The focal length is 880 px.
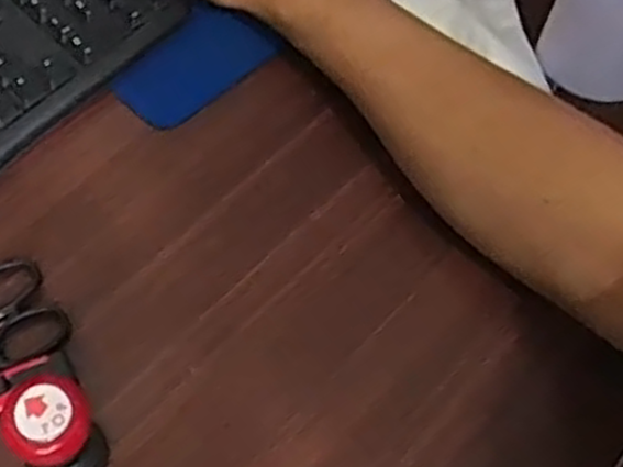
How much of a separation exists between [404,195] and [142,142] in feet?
0.507

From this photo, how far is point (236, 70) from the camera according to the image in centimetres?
52.2

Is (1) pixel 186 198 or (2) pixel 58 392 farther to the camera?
(1) pixel 186 198

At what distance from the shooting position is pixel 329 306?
544 millimetres

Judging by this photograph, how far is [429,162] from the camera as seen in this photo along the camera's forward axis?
47.9cm

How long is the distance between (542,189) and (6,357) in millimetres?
278

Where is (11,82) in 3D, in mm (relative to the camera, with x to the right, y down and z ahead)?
(-172, -86, 486)

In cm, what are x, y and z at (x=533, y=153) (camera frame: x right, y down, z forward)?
(10.8, -4.0, 44.2)

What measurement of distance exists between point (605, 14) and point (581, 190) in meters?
0.129

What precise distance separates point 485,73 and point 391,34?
0.181ft

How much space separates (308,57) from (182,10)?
86 millimetres

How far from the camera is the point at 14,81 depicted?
1.597 feet

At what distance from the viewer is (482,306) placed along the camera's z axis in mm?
510

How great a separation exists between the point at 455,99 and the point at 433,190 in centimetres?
5.1

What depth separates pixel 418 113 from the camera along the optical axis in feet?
1.561

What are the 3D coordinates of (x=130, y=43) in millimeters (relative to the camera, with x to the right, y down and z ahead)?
(-108, -113, 510)

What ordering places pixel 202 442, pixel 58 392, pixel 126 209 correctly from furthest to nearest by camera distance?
pixel 126 209 → pixel 202 442 → pixel 58 392

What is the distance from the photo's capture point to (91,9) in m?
0.513

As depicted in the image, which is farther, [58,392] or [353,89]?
[353,89]

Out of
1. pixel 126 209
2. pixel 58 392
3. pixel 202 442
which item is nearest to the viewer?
pixel 58 392

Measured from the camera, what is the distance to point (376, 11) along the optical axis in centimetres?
50.0

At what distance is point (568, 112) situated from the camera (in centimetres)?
45.5
